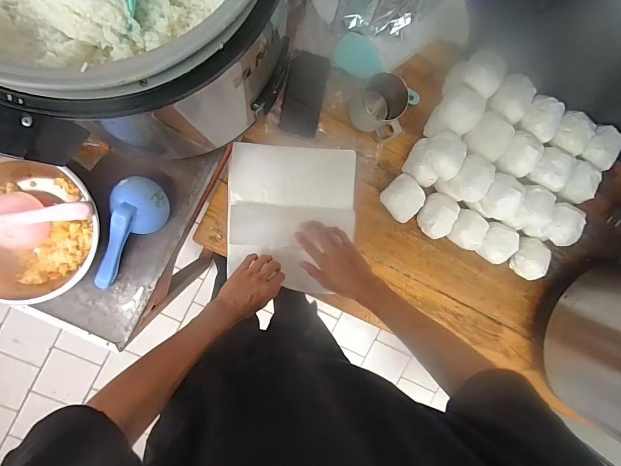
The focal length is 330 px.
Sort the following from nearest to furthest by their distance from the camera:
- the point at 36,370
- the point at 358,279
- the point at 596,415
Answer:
the point at 358,279 → the point at 596,415 → the point at 36,370

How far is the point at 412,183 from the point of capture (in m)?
0.65

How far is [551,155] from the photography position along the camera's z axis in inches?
25.07

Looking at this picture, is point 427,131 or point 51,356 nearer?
point 427,131

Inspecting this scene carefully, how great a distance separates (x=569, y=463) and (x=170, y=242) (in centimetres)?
59.4

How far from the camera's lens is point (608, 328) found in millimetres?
612

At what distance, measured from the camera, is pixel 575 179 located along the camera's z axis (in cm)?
65.0

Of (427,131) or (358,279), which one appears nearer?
(358,279)

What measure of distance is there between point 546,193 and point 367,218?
0.35 metres

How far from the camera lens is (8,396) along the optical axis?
1.26 meters

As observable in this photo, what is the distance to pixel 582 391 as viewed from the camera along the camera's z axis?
0.66 metres

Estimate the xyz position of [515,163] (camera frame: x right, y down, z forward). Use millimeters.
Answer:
(395, -135, 638)

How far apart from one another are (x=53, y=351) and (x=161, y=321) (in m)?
0.45

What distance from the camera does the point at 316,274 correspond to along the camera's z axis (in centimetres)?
61.7

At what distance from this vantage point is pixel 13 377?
1253 millimetres

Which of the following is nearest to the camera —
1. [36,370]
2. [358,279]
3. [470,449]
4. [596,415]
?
[470,449]

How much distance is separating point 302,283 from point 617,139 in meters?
0.68

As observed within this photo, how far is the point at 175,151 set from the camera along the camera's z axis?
1.890 feet

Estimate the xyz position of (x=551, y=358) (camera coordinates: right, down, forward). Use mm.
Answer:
(523, 273, 720)

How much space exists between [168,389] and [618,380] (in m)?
0.76

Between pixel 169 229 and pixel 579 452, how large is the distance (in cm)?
60.7

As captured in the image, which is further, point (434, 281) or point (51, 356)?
point (51, 356)

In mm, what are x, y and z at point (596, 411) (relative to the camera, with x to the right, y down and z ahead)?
(553, 346, 642)
